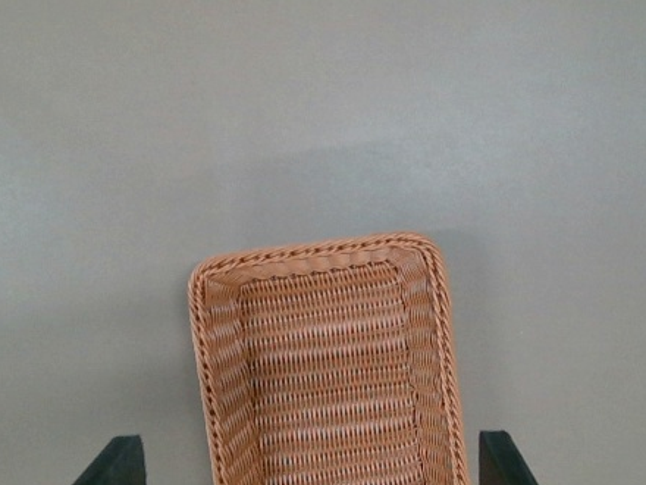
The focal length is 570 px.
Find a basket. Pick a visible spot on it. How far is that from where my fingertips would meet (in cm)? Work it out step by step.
Where the fingertips would meet: pixel (312, 443), depth ~ 16.4 cm
Basket: pixel (325, 350), depth ~ 59.7 cm
Ahead = object depth - fingertip depth = 59.7 - 16.4 = 43.3 cm
Right of the fingertips ~ -1.5 cm
Down from the fingertips ~ 6.0 cm
Straight-line distance = sqrt(ahead**2 + right**2 + down**2) = sqrt(43.3**2 + (-1.5)**2 + 6.0**2) = 43.7 cm
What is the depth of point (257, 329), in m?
0.596
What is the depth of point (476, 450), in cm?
60.7
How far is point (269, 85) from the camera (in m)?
0.587
